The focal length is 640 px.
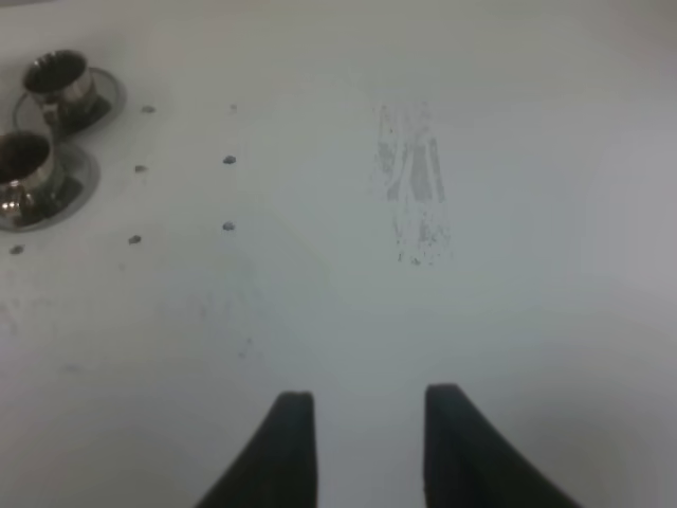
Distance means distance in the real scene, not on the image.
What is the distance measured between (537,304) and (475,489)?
356 mm

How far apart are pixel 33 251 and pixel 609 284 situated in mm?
417

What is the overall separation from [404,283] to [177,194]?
202 mm

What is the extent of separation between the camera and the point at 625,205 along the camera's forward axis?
46.1cm

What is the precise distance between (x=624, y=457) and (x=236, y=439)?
22.1 cm

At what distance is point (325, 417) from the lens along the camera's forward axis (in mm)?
387

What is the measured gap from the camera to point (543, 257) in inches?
17.38

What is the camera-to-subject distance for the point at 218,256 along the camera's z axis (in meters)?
0.47

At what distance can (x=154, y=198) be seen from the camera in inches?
20.20

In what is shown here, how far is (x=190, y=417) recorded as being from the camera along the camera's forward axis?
0.40 m

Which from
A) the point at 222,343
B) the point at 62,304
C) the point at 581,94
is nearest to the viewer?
the point at 222,343

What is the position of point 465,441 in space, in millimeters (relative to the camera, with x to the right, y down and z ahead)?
(19, 27, 93)

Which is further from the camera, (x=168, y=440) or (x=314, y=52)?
(x=314, y=52)

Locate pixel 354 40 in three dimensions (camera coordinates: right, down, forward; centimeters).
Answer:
(1.8, -20.9, 61.6)

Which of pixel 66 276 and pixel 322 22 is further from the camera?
pixel 322 22

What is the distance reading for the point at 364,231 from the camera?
18.59 inches

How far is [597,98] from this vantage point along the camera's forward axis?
0.53m

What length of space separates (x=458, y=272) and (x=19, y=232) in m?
0.34

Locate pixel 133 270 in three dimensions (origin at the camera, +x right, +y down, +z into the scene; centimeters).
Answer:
(-14.9, 0.9, 47.1)

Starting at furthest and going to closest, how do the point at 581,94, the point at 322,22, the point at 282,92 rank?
the point at 322,22 → the point at 282,92 → the point at 581,94

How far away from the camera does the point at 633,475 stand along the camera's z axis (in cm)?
34.9

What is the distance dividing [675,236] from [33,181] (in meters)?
0.47
